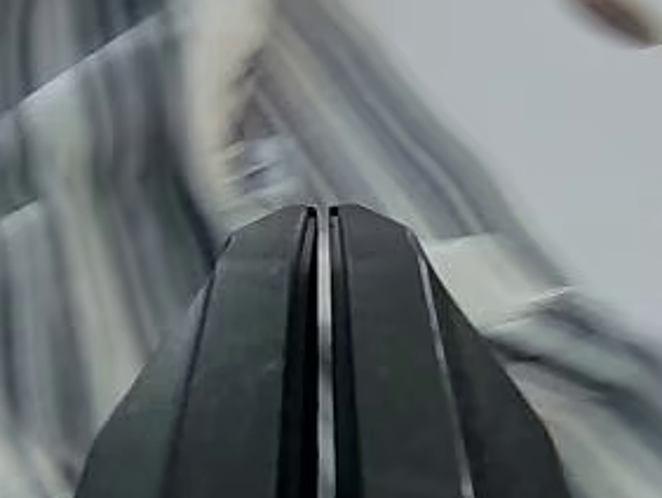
<question>what is distance of pixel (x=198, y=189) to the camera
Measure in cm. Answer in JSON.</question>
<answer>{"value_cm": 18.2}</answer>
<question>Under 15 cm from the camera, pixel (x=116, y=435)? Answer in JSON.</question>
<answer>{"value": true}</answer>
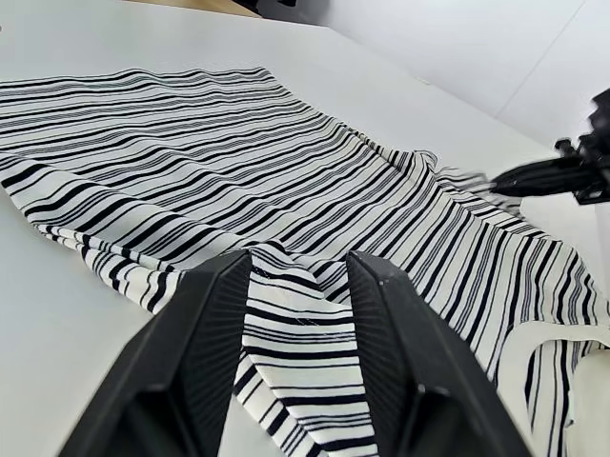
<question>what is distance of pixel (x=186, y=129) to the camera
Measure in cm. Answer in JSON.</question>
<answer>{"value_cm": 25.5}</answer>
<question>Under 36 cm from the camera, pixel (x=422, y=256)? Answer in JSON.</question>
<answer>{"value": true}</answer>
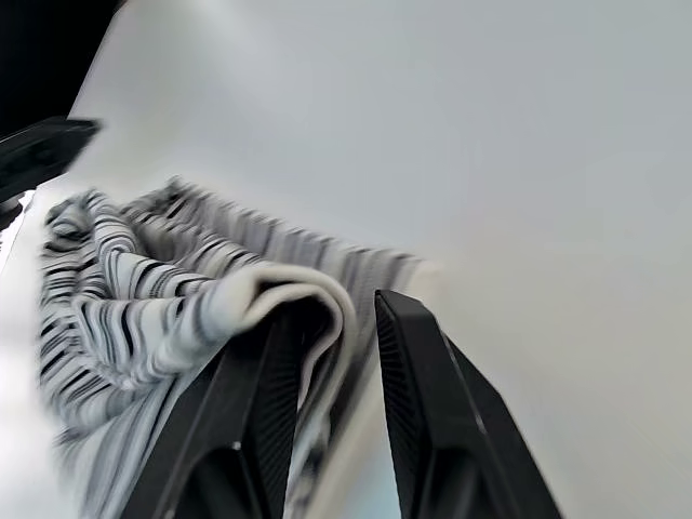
<question>what is distance of pixel (x=58, y=168) to the camera
Measure in cm. Answer in JSON.</question>
<answer>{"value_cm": 19.1}</answer>
<question>Under 9 cm from the camera, pixel (x=269, y=253)? Answer in JSON.</question>
<answer>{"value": false}</answer>
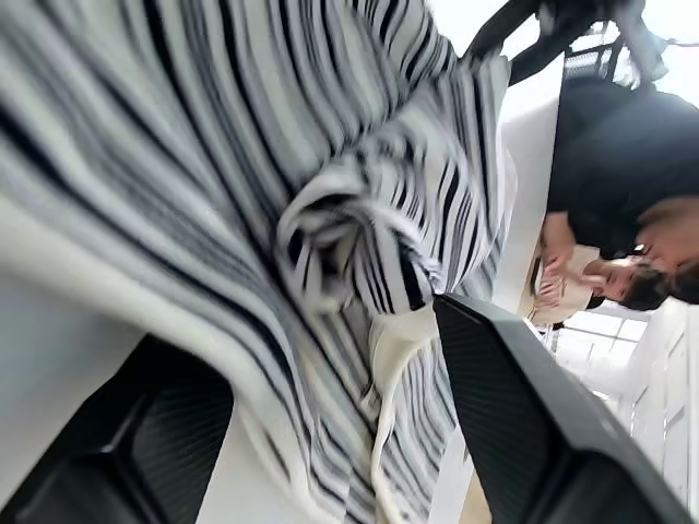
<question>what is distance of pixel (x=294, y=100) to the camera
Measure in cm. Answer in JSON.</question>
<answer>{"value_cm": 8.7}</answer>
<question>Under 5.8 cm from the camera, pixel (x=346, y=44)? Answer in JSON.</question>
<answer>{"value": false}</answer>
